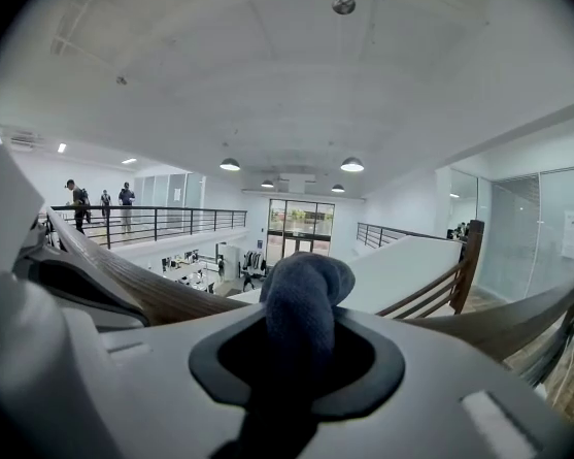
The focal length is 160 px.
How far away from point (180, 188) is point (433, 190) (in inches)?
298.96

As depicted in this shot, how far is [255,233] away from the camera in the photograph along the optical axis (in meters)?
8.288

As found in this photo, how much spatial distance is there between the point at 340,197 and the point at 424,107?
534.0cm

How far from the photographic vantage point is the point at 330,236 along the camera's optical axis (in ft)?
25.224

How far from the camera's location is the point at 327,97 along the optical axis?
2.483m

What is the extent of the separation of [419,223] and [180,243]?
5.874 metres

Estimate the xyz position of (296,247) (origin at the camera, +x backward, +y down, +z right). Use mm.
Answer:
(-8146, 922, 482)

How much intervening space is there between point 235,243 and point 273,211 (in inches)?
108.93

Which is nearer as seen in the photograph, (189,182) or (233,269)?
(189,182)

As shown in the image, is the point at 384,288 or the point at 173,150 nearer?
the point at 384,288

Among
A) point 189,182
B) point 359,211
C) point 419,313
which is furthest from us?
point 359,211

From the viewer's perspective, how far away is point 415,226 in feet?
8.745

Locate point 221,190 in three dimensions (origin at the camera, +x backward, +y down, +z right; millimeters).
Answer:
(-6204, -1614, -2754)

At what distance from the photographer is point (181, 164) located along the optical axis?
151.39 inches

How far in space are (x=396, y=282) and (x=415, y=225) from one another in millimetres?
2112

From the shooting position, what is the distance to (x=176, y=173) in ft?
17.631

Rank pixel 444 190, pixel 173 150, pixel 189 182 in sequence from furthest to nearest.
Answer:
pixel 189 182 > pixel 173 150 > pixel 444 190

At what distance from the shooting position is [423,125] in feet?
5.979

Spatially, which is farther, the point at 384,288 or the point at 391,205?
the point at 391,205

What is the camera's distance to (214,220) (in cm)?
579.3

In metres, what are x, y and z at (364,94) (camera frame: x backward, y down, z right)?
(-2.152, -2.545, 1.388)

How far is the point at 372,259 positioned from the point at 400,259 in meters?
0.312

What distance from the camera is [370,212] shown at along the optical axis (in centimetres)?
590.4
